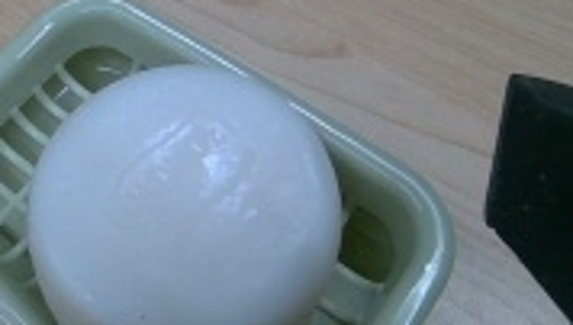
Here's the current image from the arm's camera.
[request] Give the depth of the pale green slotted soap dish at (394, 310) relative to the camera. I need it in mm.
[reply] 153 mm
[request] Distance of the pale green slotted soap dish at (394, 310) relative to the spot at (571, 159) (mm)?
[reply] 72 mm
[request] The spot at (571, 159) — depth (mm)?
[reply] 89 mm
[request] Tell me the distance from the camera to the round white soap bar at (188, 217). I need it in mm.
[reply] 136 mm
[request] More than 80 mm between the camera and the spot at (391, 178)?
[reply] yes
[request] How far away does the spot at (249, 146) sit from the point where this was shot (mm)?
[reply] 144 mm
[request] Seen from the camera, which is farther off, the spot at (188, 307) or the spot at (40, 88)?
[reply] the spot at (40, 88)
